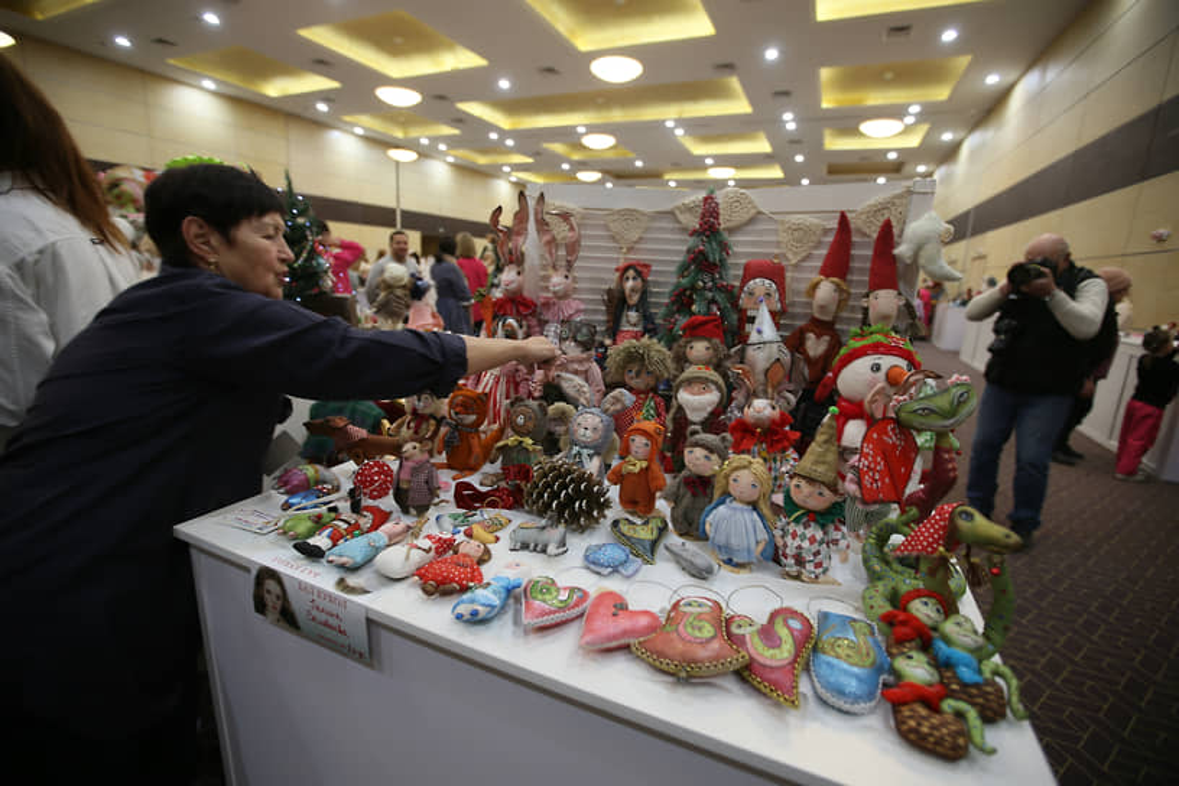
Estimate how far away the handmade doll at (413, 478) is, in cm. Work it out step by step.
Opposite edges: (421, 442), (407, 514)
Physical span ≈ 22.7 cm
Apparent span = √((421 - 407)² + (514 - 442)²) = 73 px
Focal length ≈ 520 px
Distance = focal length · physical span / apparent span = 520 · 22.7 / 73 = 161.7 cm
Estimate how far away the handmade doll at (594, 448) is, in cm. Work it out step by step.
Opposite edges: (596, 407), (596, 478)
Physical span ≈ 24.5 cm
Apparent span = 478 - 407 = 71 px
Distance = focal length · physical span / apparent span = 520 · 24.5 / 71 = 179.4 cm
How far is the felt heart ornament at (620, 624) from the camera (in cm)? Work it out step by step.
Opposite edges: (583, 621), (662, 621)
Physical span ≈ 15.9 cm
Apparent span = 662 - 583 = 79 px
Distance = focal length · physical span / apparent span = 520 · 15.9 / 79 = 104.7 cm
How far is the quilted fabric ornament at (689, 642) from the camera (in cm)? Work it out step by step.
Opposite edges: (632, 652), (744, 652)
Physical span ≈ 21.1 cm
Apparent span = 744 - 632 = 112 px
Distance = focal length · physical span / apparent span = 520 · 21.1 / 112 = 98.0 cm
